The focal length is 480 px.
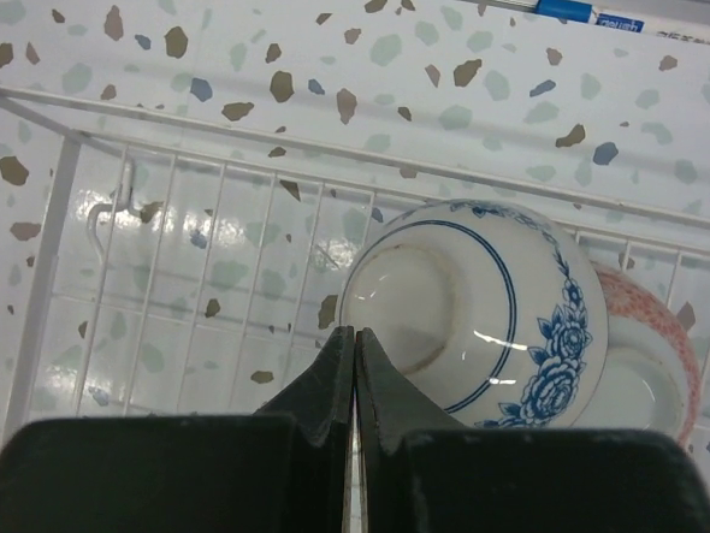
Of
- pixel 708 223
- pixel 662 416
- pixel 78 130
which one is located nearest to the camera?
pixel 662 416

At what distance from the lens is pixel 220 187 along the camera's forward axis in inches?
11.40

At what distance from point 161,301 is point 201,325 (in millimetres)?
29

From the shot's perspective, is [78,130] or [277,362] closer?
[78,130]

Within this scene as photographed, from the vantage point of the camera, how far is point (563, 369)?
0.160m

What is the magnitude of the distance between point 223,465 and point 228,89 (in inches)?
11.58

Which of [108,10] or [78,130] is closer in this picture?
[78,130]

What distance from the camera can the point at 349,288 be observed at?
0.183 m

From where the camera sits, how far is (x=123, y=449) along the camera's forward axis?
3.3 cm

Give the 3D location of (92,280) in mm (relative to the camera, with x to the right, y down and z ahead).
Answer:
(-165, 9, 295)

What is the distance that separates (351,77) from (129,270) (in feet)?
0.593

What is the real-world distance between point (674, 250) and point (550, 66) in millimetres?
133

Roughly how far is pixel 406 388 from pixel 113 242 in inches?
10.21

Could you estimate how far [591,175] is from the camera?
28.2 centimetres

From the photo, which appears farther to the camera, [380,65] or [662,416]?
[380,65]

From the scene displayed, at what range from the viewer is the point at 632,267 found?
0.281 meters

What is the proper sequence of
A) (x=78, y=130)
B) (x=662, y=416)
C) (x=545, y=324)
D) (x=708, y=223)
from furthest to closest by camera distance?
1. (x=708, y=223)
2. (x=78, y=130)
3. (x=662, y=416)
4. (x=545, y=324)

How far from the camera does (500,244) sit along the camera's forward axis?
0.168 m

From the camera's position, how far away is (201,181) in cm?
29.2

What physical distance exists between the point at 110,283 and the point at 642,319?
0.290m

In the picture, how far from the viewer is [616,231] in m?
0.279

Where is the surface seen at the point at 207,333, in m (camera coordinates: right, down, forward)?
(-0.091, 0.042, 0.292)

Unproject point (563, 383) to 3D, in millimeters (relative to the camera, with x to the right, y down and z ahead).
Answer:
(73, 41, 162)
